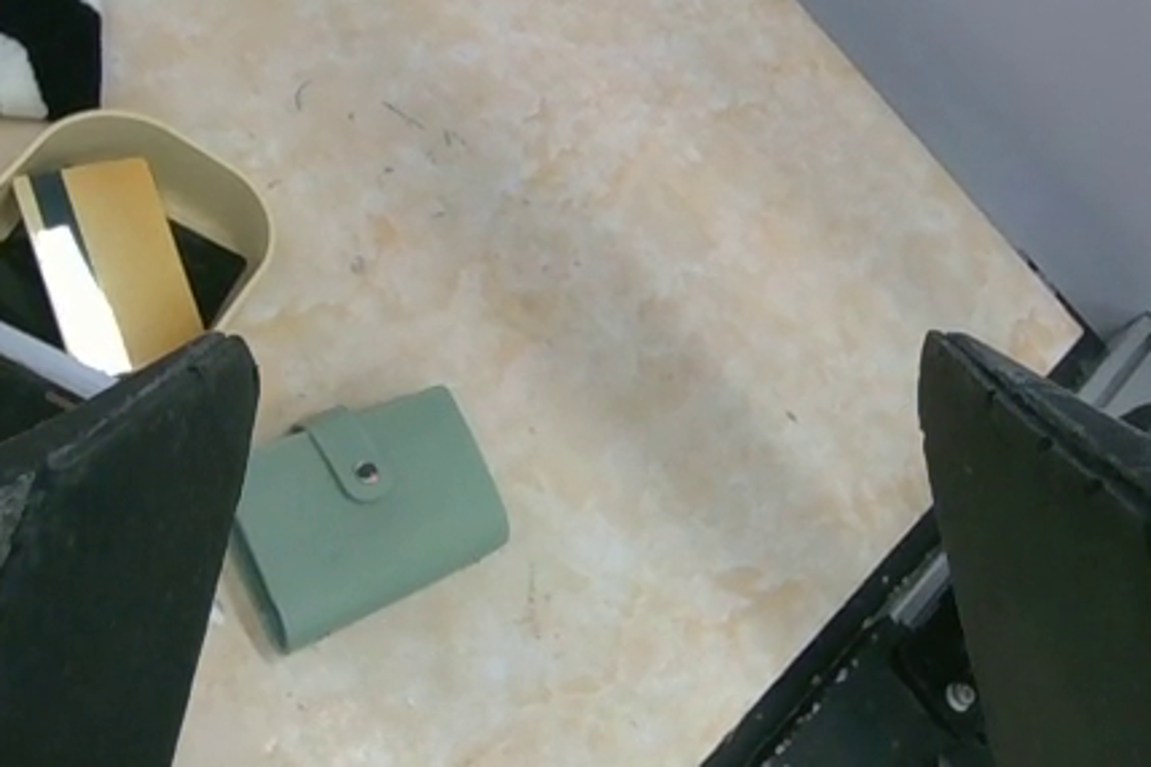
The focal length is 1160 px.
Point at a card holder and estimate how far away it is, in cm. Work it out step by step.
Pixel: (368, 500)
Edges: (241, 564), (475, 451)
Apparent size = √((475 - 241)² + (564 - 451)²) = 260 px
True size ≈ 10.6 cm
Distance = focal length · true size / apparent size = 1160 · 10.6 / 260 = 47.3 cm
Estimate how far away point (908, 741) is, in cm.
53.8
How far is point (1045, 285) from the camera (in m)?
0.851
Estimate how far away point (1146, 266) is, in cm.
82.9
